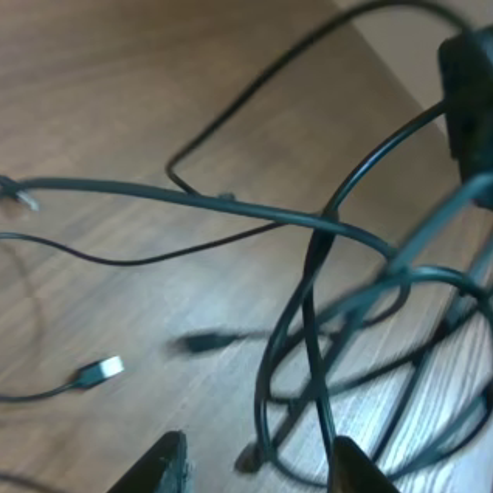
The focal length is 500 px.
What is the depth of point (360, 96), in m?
0.74
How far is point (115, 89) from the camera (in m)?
0.47
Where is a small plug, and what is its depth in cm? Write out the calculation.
Position in the image: (93, 374)
Edge pixels: (73, 384), (121, 360)
Size in pixels = √((121 - 73)² + (384 - 360)²) = 54 px
True size ≈ 3.7 cm
Distance from the camera = focal length × true size / size in pixels = 500 × 3.7 / 54 = 34.3 cm
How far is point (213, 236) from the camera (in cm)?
46.2
